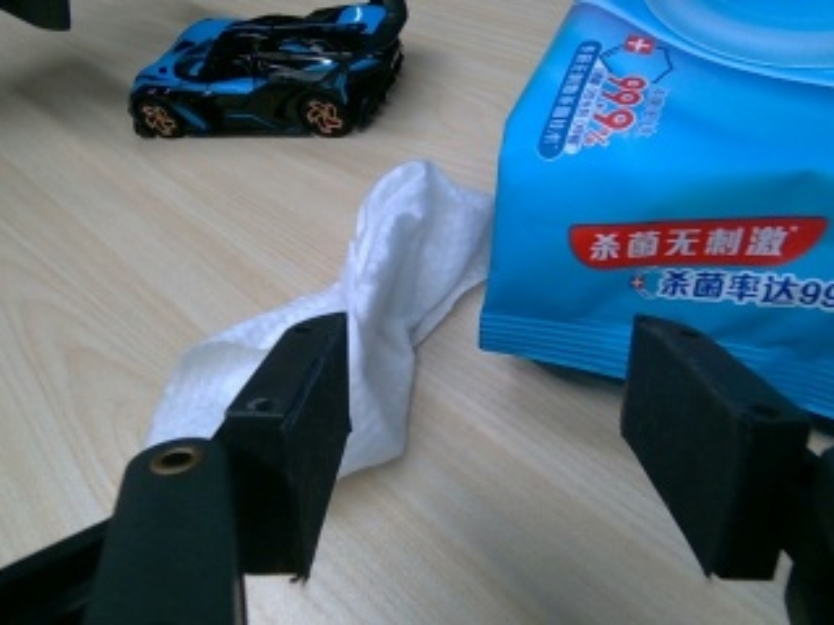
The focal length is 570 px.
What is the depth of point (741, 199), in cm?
11.5
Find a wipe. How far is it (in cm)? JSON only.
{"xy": [749, 204], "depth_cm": 11.5}
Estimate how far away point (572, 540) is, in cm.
13.7
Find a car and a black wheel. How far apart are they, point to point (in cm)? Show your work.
Car: at (272, 74), depth ≈ 24.4 cm
Black wheel: at (324, 113), depth ≈ 24.5 cm
Difference in the image plane ≈ 2.8 cm
Depth difference = 24.5 − 24.4 = 0.1 cm
Total distance = √(difference in the image plane² + depth difference²) = √(2.8² + 0.1²) = 2.8 cm
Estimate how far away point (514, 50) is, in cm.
26.6
